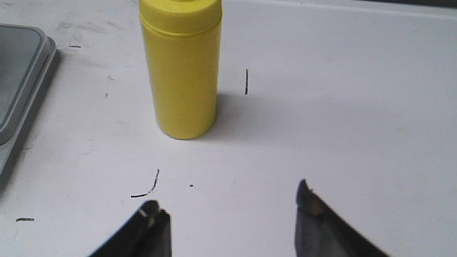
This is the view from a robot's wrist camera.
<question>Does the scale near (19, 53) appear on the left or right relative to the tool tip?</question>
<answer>left</answer>
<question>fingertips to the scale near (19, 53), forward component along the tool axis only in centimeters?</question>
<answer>28.6 centimetres</answer>
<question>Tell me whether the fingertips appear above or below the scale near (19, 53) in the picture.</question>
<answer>below</answer>
